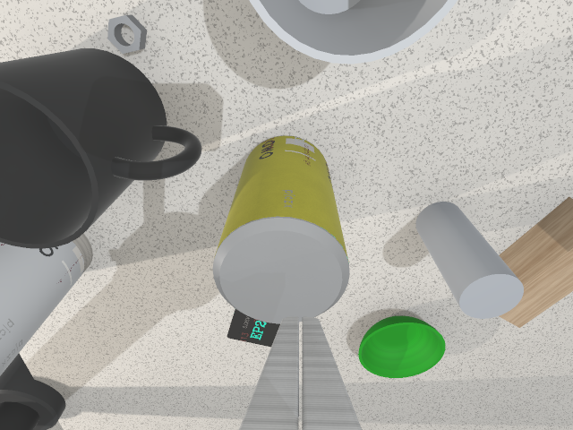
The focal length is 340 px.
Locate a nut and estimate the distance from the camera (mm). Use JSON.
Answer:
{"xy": [118, 38], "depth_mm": 213}

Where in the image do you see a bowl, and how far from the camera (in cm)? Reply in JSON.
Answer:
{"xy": [400, 348], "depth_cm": 36.0}

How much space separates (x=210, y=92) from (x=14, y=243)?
5.74 inches

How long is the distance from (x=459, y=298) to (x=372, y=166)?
0.362 feet

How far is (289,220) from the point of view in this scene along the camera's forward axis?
5.78 inches

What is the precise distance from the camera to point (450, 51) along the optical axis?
0.717ft

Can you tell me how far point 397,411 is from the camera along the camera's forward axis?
0.430 meters

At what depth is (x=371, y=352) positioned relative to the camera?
354 millimetres

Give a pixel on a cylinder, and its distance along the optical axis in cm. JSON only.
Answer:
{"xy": [468, 262], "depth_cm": 21.3}

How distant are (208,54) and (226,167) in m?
0.080

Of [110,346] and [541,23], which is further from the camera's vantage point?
[110,346]

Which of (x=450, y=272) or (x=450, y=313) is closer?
(x=450, y=272)

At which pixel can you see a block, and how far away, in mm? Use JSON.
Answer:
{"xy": [543, 263], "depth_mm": 263}

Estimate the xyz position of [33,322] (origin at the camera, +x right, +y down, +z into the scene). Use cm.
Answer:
(-17.8, 7.6, 23.8)

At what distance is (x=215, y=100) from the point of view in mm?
237

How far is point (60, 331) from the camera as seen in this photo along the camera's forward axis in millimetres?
365

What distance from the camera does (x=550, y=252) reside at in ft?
0.860

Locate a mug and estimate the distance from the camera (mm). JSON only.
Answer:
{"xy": [97, 125], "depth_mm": 164}

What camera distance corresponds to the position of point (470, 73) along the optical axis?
22.5cm

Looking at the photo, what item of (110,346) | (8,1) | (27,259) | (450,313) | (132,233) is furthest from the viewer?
(110,346)

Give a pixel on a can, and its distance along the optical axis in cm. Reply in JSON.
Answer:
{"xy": [283, 236], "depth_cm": 14.7}

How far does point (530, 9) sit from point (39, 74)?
0.273m

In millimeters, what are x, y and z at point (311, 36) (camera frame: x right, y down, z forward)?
(10, -76, 144)
